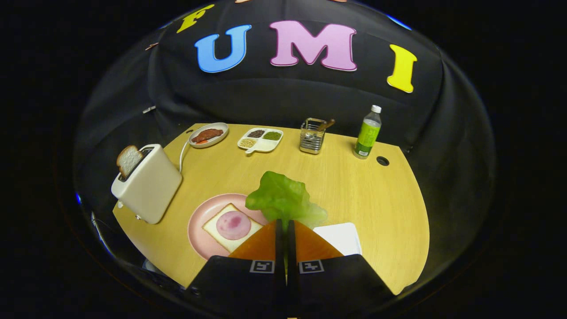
Of the surface at (x=280, y=139) and the surface at (x=221, y=182), which lies nearer to the camera?
=> the surface at (x=221, y=182)
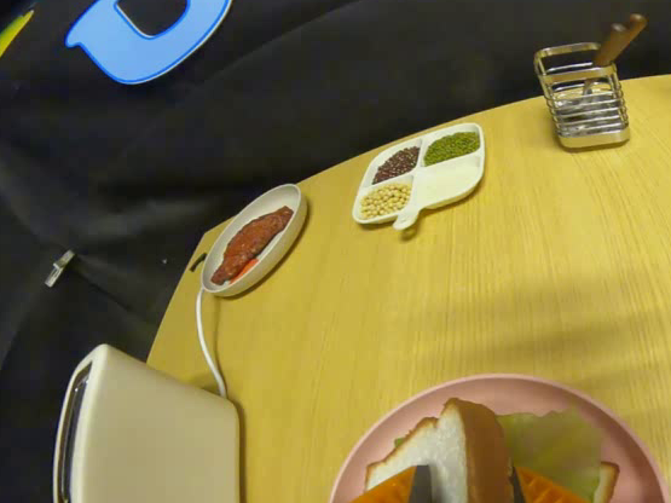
Of the surface at (x=476, y=94) and the surface at (x=374, y=244), which lies nearer to the camera?
=> the surface at (x=374, y=244)
